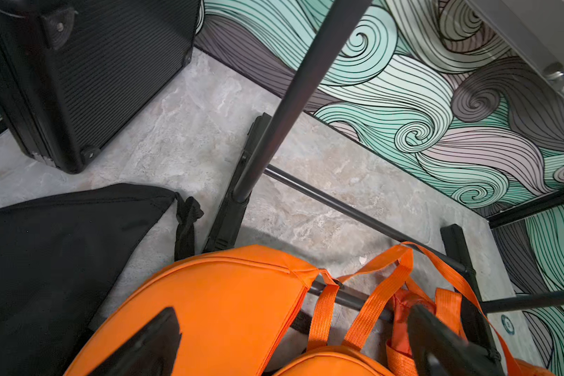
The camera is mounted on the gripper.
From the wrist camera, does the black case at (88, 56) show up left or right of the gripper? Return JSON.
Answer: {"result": "left"}
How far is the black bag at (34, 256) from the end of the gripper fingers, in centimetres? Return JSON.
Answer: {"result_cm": 30.0}
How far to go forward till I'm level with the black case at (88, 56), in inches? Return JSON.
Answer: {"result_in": 7.0}
